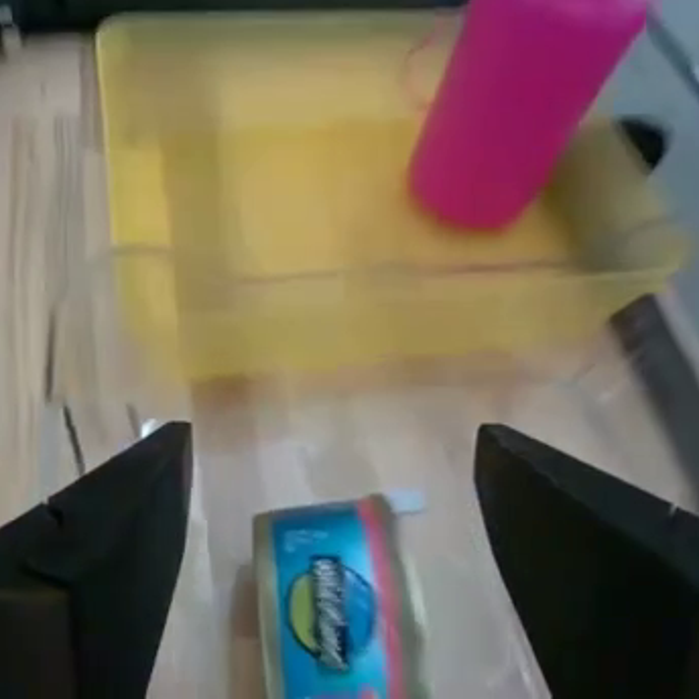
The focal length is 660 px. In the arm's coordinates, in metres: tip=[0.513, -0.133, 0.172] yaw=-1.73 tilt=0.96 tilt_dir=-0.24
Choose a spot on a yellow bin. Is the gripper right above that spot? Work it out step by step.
Yellow bin: pixel (332, 318)
Spot straight below the gripper: (272, 588)
Offset right in the picture: about 0.029 m
Offset up in the picture: about 0.117 m
Picture right, in the arm's axes = (cos(yaw), sin(yaw)) = (cos(-1.73), sin(-1.73)) = (-0.159, -0.987)
Picture up, in the arm's axes = (-sin(yaw), cos(yaw)) = (0.987, -0.159)
Move = offset right * picture right + offset up * picture up = 0.029 * (-0.159, -0.987) + 0.117 * (0.987, -0.159) = (0.111, -0.047) m
New position = tip + move = (0.513, -0.133) + (0.111, -0.047) = (0.624, -0.180) m
Distance to move = sqrt(0.111^2 + (-0.047)^2) = 0.121 m
Lined up (within 0.02 m)? 0.121 >= 0.02, so no
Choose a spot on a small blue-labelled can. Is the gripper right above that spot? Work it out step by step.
Small blue-labelled can: pixel (330, 618)
Spot straight below the gripper: (272, 588)
Offset right in the picture: about 0.016 m
Offset up in the picture: about -0.009 m
Picture right, in the arm's axes = (cos(yaw), sin(yaw)) = (cos(-1.73), sin(-1.73)) = (-0.159, -0.987)
Picture up, in the arm's axes = (-sin(yaw), cos(yaw)) = (0.987, -0.159)
Move = offset right * picture right + offset up * picture up = 0.016 * (-0.159, -0.987) + (-0.009) * (0.987, -0.159) = (-0.011, -0.014) m
New position = tip + move = (0.513, -0.133) + (-0.011, -0.014) = (0.502, -0.147) m
Distance to move = sqrt((-0.011)^2 + (-0.014)^2) = 0.018 m
Lined up (within 0.02 m)? 0.018 < 0.02, so yes
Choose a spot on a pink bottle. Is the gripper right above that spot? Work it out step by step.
Pink bottle: pixel (515, 90)
Spot straight below the gripper: (272, 588)
Offset right in the picture: about 0.108 m
Offset up in the picture: about 0.212 m
Picture right, in the arm's axes = (cos(yaw), sin(yaw)) = (cos(-1.73), sin(-1.73)) = (-0.159, -0.987)
Picture up, in the arm's axes = (-sin(yaw), cos(yaw)) = (0.987, -0.159)
Move = offset right * picture right + offset up * picture up = 0.108 * (-0.159, -0.987) + 0.212 * (0.987, -0.159) = (0.192, -0.140) m
New position = tip + move = (0.513, -0.133) + (0.192, -0.140) = (0.705, -0.273) m
Distance to move = sqrt(0.192^2 + (-0.140)^2) = 0.238 m
Lined up (within 0.02 m)? 0.238 >= 0.02, so no
